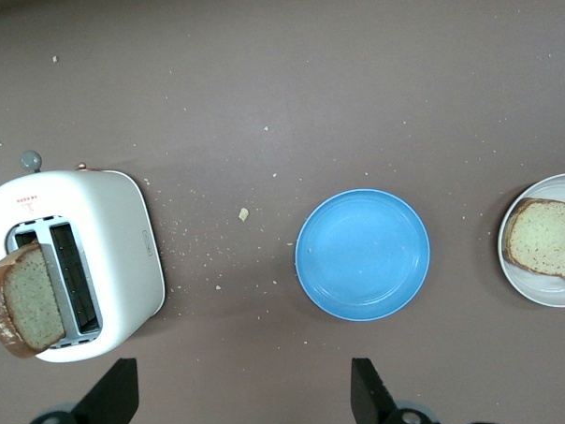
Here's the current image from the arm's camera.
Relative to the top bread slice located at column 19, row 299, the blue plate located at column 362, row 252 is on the right in the image.
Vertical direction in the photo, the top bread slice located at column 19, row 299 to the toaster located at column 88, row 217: up.
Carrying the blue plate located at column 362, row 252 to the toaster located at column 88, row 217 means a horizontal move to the left in the frame.
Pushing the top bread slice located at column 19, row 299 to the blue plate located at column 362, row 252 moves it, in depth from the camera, farther
